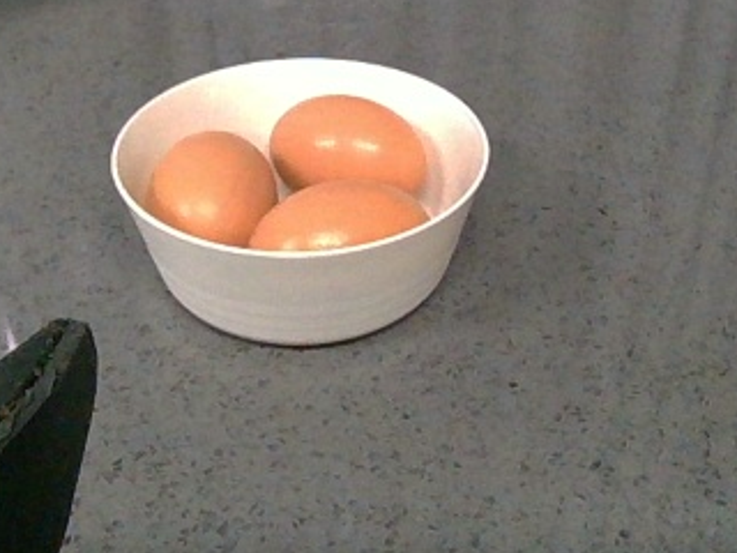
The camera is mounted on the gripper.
**To get my fingers lined up with the round white bowl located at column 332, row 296, which way and how far do I move sideways, in cm? Answer in a sentence.**
My estimate is 2.1 cm to the left.

**Is the round white bowl still farther away than 20 cm along the line the tool tip is pointing? (Y/N)**
N

